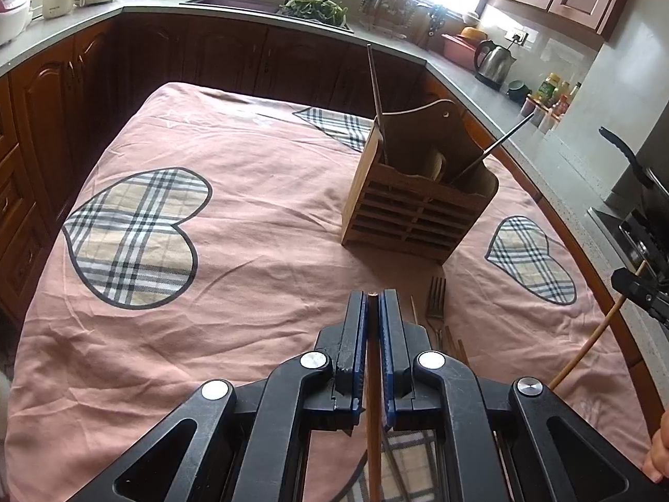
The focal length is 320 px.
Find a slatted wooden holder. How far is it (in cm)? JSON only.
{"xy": [403, 206], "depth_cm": 34.4}
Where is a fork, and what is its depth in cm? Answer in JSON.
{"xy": [435, 311], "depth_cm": 34.6}
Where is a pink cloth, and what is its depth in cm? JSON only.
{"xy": [250, 238], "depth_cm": 32.6}
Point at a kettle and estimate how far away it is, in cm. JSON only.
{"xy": [492, 70], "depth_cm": 139.3}
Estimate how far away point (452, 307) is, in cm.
35.9
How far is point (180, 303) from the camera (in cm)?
24.0
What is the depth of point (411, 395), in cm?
6.5
